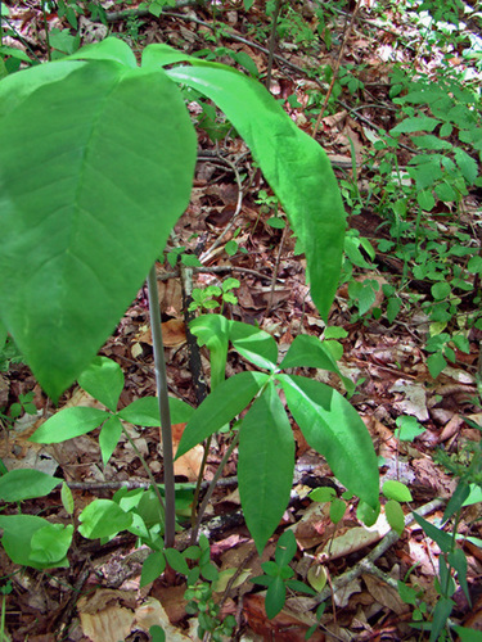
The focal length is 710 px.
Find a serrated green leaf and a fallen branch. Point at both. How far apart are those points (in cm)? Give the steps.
Serrated green leaf: at (265, 465), depth ≈ 51.2 cm
Fallen branch: at (374, 556), depth ≈ 73.8 cm
Offset across the image ≈ 18.6 cm
Depth offset = 73.8 − 51.2 = 22.6 cm
Straight-line distance = √(offset across the image² + depth offset²) = √(18.6² + 22.6²) = 29.3 cm
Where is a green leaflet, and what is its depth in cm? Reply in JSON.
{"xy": [283, 167], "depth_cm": 39.5}
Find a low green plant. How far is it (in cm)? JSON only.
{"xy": [280, 575], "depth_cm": 63.4}
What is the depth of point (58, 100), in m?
0.366
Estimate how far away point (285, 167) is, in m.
0.396
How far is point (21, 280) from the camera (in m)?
0.331
